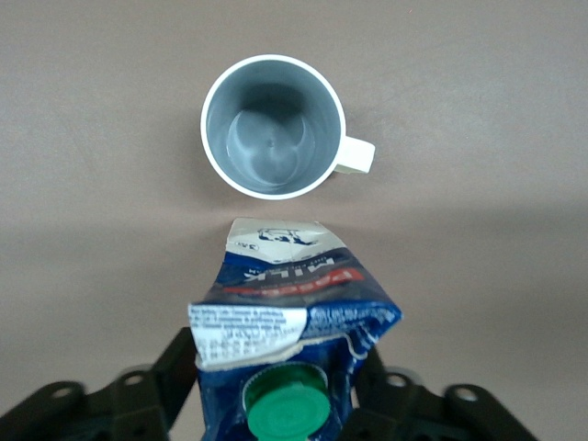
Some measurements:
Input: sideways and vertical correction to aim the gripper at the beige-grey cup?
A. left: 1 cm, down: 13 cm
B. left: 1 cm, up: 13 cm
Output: B.
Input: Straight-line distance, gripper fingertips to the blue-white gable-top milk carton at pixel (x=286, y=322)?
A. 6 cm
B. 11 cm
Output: A.
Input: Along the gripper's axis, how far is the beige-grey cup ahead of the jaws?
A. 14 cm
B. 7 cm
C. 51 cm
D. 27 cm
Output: A.
